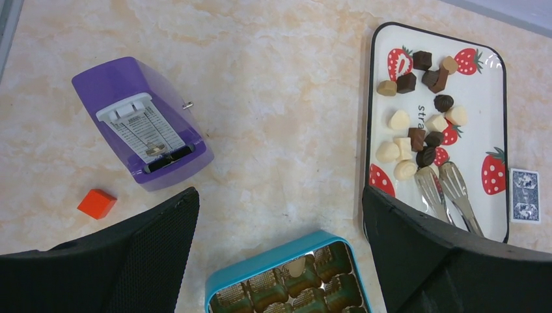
Operator: how far in front of the tool tip is the small orange cube, along the approach
(Unit: cm)
Robot: Around 7.9 cm.
Operator: Relative to the TCP, is the small orange cube off to the right? Return a boolean.
Robot: False
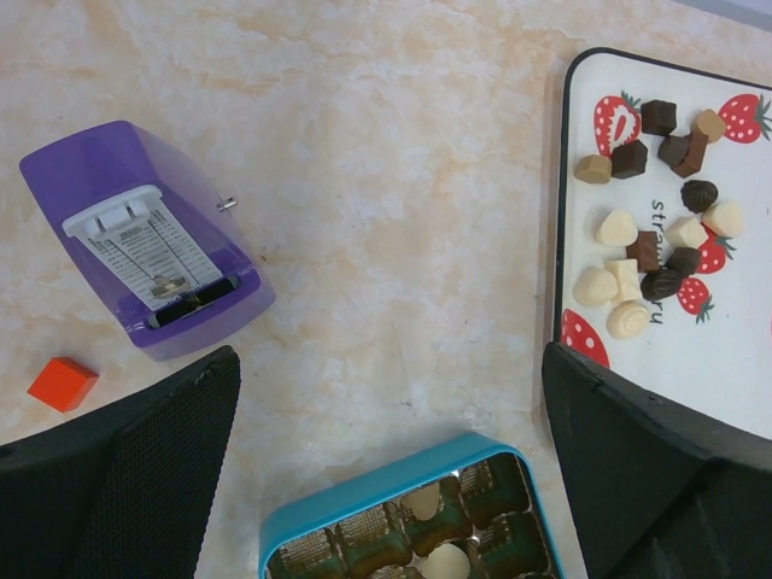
Operator: how far in front of the tool tip is the orange cube, along the approach
(Unit: cm)
Robot: Around 7.8 cm.
Operator: Relative to the TCP, is the orange cube off to the right? Return a boolean.
Robot: False
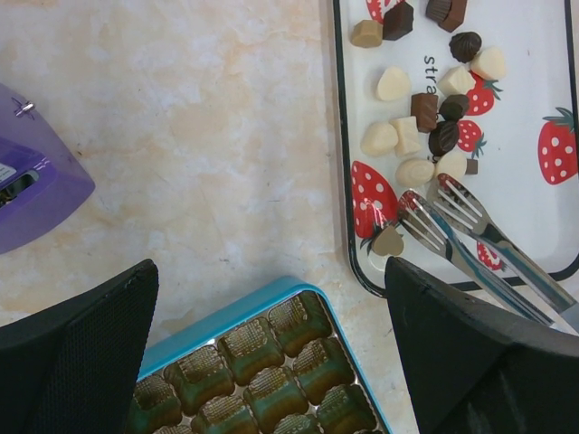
Operator: how far in front of the tool tip is the chocolate, along the approach
(Unit: cm)
Robot: Around 22.1 cm.
Operator: Relative to the TCP, is the strawberry tray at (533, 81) off to the right? Return a boolean.
Robot: True
